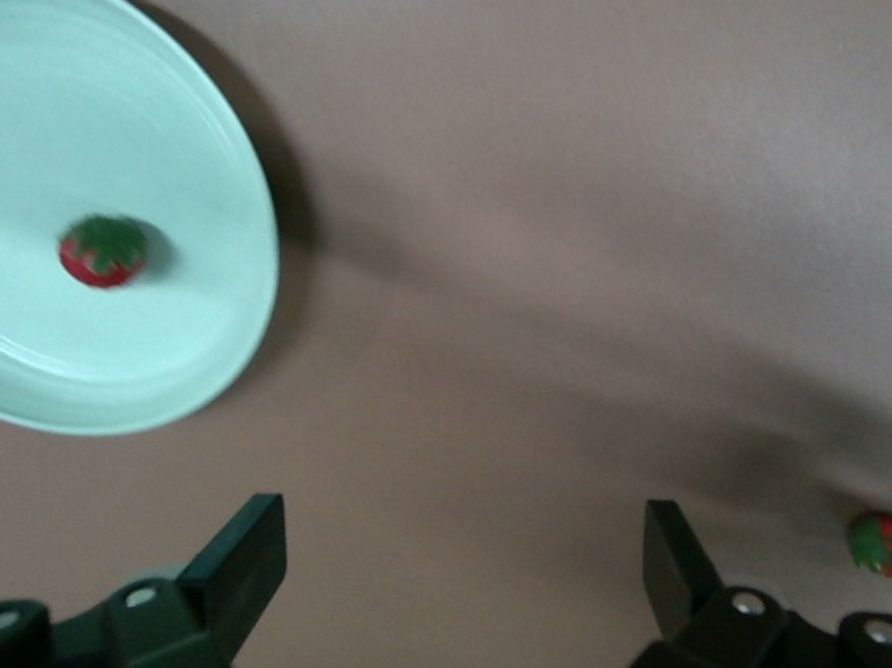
I want to point straight at the strawberry located at (100,248). In my camera view, up or down?
[1] down [2] up

2

Next target the pale mint-green round plate located at (111,125): what gripper-frame move gets the fingertips there?
[1] right: 6.1 inches, up: 5.0 inches and forward: 3.9 inches [2] left: 6.1 inches, up: 5.0 inches and forward: 3.9 inches [3] right: 6.1 inches, down: 5.0 inches and forward: 3.9 inches [4] left: 6.1 inches, down: 5.0 inches and forward: 3.9 inches

2

find the forward offset of the strawberry located at (100,248) from the fingertips along the tool axis
[1] 3.4 inches [2] 6.1 inches

1

